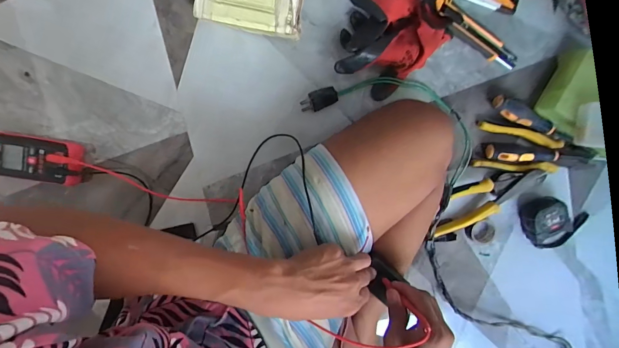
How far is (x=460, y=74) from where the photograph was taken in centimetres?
50.5

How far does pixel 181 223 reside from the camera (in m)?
0.500

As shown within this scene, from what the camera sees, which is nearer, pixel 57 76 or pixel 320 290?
pixel 320 290

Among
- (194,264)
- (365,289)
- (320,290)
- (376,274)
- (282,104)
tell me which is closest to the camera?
(194,264)

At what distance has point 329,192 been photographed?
38.0 cm

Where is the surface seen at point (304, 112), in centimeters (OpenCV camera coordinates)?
(-0.8, -9.3, 48.6)

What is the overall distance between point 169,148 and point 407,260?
0.383m

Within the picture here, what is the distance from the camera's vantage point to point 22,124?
46.2 centimetres

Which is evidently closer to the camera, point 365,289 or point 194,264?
point 194,264

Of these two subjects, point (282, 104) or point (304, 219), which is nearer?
point (304, 219)

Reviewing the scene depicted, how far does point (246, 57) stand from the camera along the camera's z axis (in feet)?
1.566

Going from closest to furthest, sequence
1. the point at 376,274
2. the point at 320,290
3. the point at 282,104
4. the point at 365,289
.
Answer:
1. the point at 320,290
2. the point at 365,289
3. the point at 376,274
4. the point at 282,104

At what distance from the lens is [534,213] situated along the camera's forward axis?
50.1cm

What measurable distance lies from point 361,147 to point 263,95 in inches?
7.04

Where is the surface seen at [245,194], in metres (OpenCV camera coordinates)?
(-0.099, 0.031, 0.505)

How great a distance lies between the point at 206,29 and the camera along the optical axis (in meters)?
0.468

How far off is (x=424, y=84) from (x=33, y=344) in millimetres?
514

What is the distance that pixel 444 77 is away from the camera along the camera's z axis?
0.501 metres

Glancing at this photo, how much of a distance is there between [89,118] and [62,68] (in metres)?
0.075

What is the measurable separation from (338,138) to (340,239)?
0.129 metres

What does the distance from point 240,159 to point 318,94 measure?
153 millimetres

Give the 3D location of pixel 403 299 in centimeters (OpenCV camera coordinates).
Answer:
(11.1, 14.8, 38.4)

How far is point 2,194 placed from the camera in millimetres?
471
